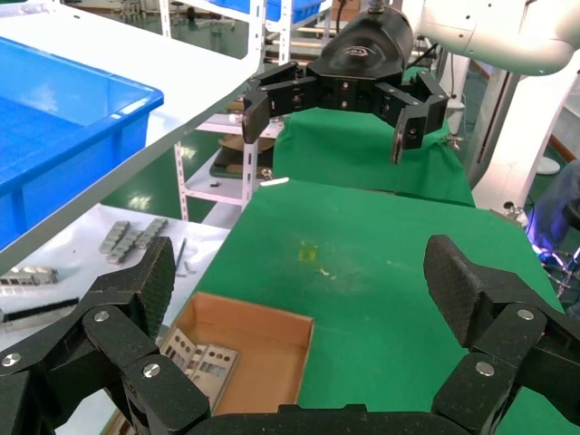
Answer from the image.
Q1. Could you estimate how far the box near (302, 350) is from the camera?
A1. 55 cm

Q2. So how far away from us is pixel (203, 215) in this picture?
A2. 211 cm

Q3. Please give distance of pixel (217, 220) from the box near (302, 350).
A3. 156 cm

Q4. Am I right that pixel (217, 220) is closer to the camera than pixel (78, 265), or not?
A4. no

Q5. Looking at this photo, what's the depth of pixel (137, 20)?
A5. 485 cm

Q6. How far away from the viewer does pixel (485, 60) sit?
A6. 55 cm

